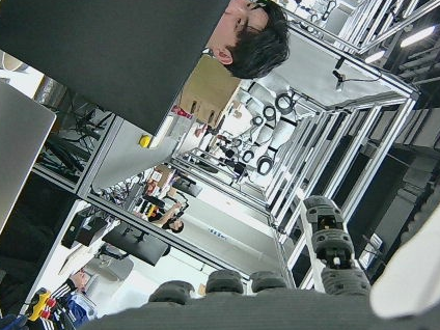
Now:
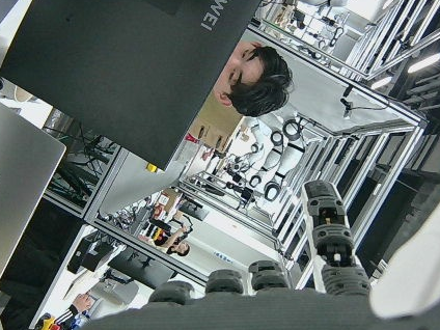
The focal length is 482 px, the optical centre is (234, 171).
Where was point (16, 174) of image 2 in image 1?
[6, 144]
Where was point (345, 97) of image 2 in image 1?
[337, 69]
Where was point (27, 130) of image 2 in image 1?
[17, 98]
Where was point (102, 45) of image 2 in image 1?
[90, 9]
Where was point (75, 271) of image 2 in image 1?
[69, 246]
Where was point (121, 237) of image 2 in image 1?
[116, 212]
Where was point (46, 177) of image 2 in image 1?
[37, 146]
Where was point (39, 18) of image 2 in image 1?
out of view
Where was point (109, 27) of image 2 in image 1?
out of view
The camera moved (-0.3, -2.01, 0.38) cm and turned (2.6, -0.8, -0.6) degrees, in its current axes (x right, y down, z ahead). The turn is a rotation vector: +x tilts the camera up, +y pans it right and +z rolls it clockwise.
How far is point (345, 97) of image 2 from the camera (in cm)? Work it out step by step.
Same point in image 1: (337, 69)
Lens distortion: small
Corrected for the turn = (337, 69) rotated by (-2.6, 0.8, 0.6) degrees = (344, 92)
Disparity in y = 92 - 97 = -5 px, too small to triangulate
Estimated depth ≈ 222.5 cm
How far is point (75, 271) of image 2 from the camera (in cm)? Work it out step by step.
Same point in image 1: (69, 246)
Lens distortion: small
Corrected for the turn = (69, 246) rotated by (-2.6, 0.8, 0.6) degrees = (74, 266)
Disparity in y = 266 - 271 = -5 px, too small to triangulate
Estimated depth ≈ 232.3 cm
